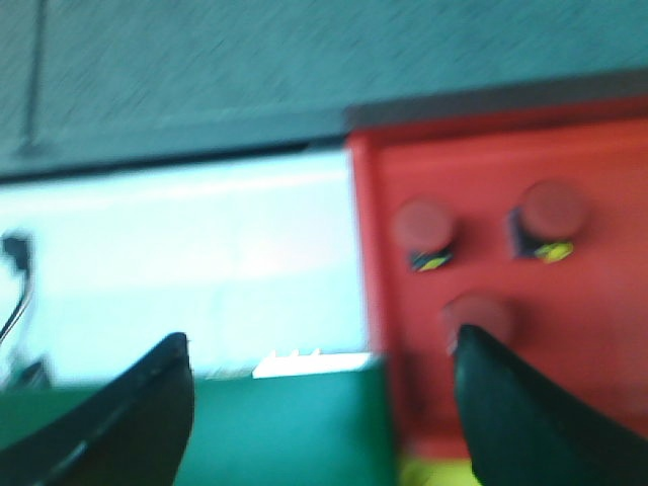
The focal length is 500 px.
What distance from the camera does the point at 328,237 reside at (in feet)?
1.278

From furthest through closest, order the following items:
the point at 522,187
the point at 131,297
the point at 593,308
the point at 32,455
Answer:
the point at 131,297
the point at 522,187
the point at 593,308
the point at 32,455

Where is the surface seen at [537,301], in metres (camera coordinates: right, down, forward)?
(0.150, 0.048, 0.349)

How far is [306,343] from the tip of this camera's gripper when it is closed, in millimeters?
261

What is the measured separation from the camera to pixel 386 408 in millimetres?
288

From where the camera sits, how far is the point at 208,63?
13.12 inches

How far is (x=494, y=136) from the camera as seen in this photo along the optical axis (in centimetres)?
38.2

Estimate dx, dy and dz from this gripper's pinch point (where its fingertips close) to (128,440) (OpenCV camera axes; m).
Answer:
(-0.033, 0.001, -0.037)

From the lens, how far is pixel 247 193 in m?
0.409

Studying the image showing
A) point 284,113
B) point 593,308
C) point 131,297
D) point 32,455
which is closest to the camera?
point 32,455

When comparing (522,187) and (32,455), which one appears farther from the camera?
(522,187)

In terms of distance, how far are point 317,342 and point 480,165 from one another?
7.15 inches

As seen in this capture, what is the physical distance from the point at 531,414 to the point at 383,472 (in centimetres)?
22.8

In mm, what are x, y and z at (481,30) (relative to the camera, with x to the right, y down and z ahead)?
(98, -123, 307)

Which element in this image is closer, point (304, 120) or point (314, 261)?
point (304, 120)

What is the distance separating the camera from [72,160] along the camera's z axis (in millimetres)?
391

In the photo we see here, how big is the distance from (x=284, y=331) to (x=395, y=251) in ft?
0.339

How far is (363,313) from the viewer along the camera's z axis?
0.370 metres

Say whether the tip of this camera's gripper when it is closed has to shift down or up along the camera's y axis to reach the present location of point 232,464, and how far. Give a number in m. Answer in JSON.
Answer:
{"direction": "down", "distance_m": 0.105}

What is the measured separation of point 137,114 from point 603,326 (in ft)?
1.124

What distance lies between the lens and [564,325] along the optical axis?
13.50 inches

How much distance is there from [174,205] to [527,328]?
0.287 metres

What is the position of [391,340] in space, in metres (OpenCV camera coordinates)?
(0.047, 0.073, 0.334)

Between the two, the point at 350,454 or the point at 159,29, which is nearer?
the point at 350,454

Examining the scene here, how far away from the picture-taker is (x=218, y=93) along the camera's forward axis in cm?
32.6

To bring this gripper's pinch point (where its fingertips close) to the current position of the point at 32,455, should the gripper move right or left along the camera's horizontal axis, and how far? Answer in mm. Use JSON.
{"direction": "left", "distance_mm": 42}

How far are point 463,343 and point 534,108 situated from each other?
28.1 cm
